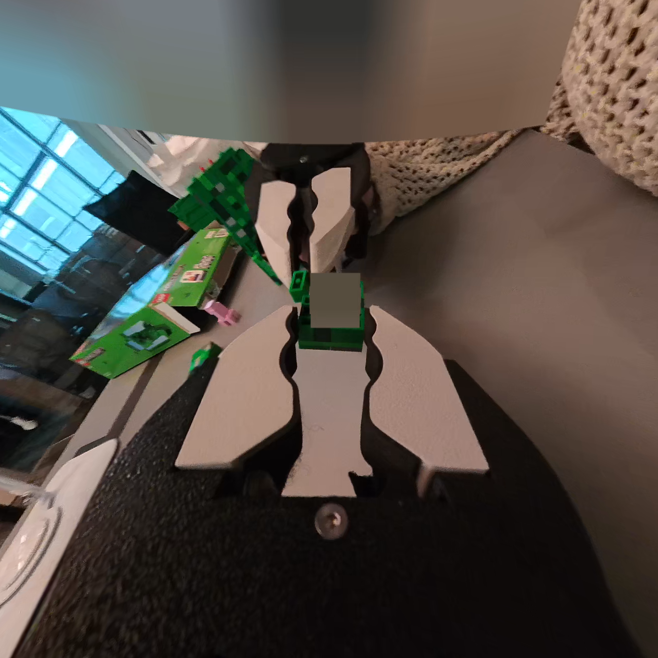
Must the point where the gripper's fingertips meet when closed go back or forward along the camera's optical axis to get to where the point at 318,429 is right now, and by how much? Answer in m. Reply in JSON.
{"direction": "forward", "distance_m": 0.047}

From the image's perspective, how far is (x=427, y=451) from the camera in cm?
6.5

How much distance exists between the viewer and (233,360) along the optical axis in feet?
0.30

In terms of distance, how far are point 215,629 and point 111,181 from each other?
5.25 m

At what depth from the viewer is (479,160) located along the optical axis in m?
0.26

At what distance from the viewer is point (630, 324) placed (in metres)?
0.13

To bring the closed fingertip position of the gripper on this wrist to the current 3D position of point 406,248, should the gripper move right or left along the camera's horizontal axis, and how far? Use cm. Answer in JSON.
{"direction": "right", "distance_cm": 7.2}

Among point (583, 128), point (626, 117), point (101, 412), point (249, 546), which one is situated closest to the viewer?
point (249, 546)

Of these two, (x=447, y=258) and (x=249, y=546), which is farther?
(x=447, y=258)

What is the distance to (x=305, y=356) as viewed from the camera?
248 mm

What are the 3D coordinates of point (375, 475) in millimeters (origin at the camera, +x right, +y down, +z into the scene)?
(25, 80, 151)

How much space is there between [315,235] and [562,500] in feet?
0.48

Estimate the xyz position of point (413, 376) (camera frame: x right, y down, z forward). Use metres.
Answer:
(0.026, 0.015, 0.087)

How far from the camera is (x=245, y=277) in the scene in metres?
0.46

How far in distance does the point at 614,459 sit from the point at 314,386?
165mm

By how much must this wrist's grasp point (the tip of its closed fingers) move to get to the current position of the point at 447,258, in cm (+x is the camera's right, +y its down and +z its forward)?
(9.3, -4.7, 7.5)

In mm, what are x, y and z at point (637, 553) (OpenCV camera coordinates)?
(100, 72, 89)

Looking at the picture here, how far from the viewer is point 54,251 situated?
13.848 ft

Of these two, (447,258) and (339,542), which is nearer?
(339,542)

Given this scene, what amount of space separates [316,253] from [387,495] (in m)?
0.13

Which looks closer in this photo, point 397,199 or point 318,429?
point 318,429

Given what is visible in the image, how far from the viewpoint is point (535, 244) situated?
7.09 inches

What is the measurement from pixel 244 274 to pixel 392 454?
457 millimetres

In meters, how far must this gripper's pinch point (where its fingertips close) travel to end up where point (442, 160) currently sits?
0.25

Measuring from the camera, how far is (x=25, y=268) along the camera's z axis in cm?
418.2

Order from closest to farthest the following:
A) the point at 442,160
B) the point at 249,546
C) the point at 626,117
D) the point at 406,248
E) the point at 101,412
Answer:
the point at 249,546 → the point at 626,117 → the point at 406,248 → the point at 442,160 → the point at 101,412

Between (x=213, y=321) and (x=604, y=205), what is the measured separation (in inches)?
17.07
